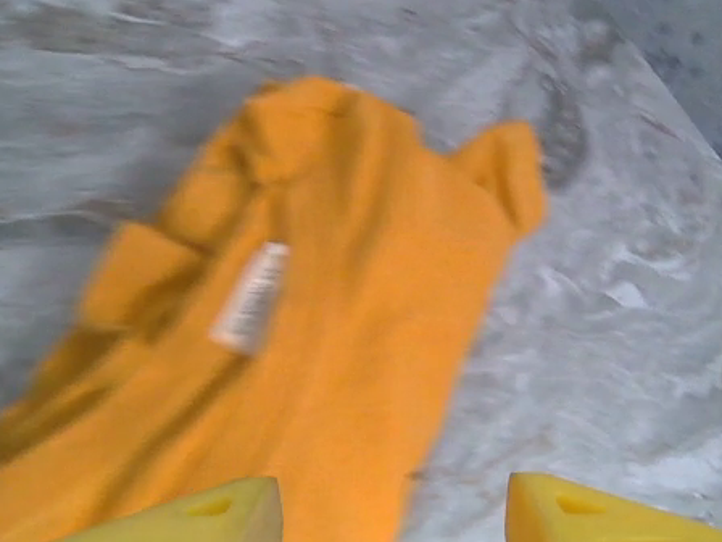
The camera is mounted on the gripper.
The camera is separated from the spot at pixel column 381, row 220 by 0.252 m.
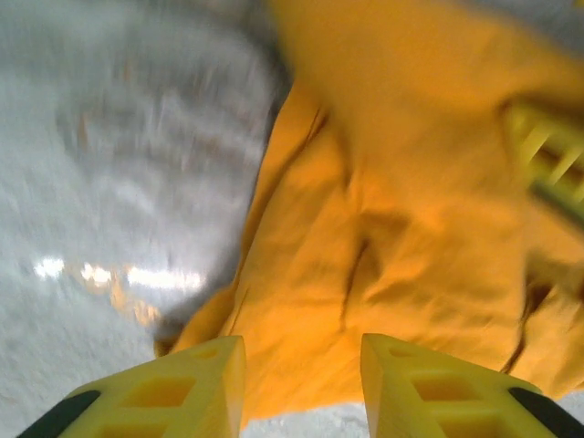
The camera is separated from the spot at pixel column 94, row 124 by 0.127 m.
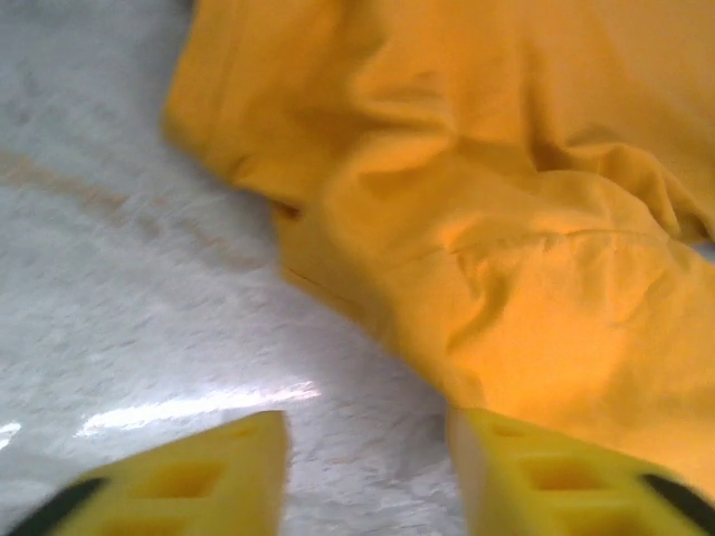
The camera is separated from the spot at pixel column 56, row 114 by 0.141 m.
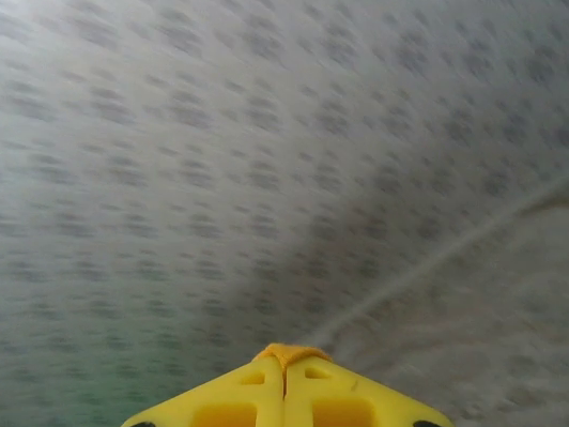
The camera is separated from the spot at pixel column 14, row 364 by 0.707 m.
